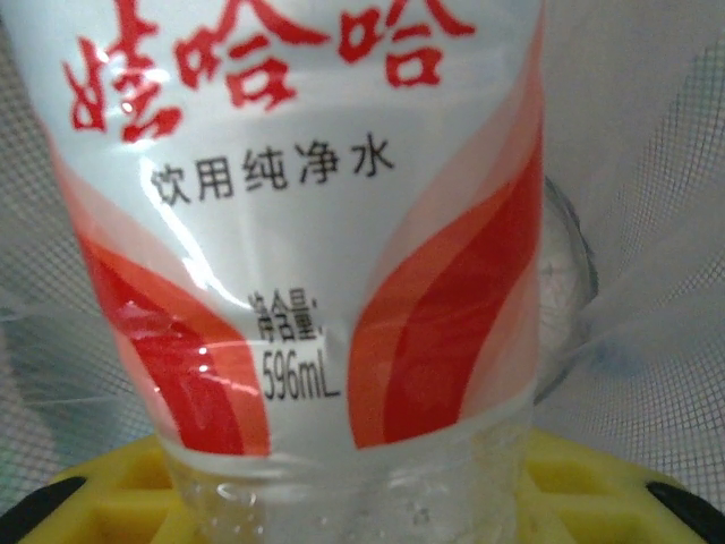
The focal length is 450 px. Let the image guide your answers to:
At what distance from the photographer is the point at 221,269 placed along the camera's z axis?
0.056 metres

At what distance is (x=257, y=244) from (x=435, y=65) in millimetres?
31

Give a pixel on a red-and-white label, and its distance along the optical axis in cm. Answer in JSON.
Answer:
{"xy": [306, 228], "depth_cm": 5.5}

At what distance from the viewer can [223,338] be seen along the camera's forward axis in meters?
0.058

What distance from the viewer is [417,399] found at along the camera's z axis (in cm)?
6.1

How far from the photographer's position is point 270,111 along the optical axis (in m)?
0.052

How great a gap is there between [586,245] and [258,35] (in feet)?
1.038

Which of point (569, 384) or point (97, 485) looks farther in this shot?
point (569, 384)

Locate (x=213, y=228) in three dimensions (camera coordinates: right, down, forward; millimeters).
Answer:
(-18, -5, 55)

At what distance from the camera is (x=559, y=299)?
12.55 inches

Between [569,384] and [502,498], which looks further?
[569,384]

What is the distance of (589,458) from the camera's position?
70mm

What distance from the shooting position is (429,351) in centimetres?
6.1

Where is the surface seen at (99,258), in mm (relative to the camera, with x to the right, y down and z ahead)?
(-35, -2, 60)

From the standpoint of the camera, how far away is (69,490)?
0.061 meters

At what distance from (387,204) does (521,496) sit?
0.144ft

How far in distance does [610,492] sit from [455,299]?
35mm
